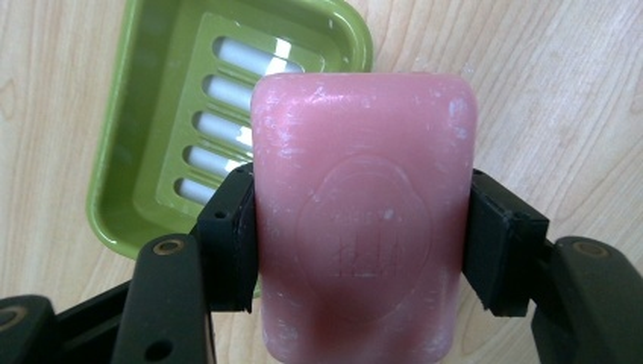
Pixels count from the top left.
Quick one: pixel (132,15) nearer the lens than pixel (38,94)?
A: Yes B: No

A

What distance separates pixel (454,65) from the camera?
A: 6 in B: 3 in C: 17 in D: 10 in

A

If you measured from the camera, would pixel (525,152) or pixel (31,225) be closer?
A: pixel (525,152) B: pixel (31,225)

A

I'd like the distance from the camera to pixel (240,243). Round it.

3 in.

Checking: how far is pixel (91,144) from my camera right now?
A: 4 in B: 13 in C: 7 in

C

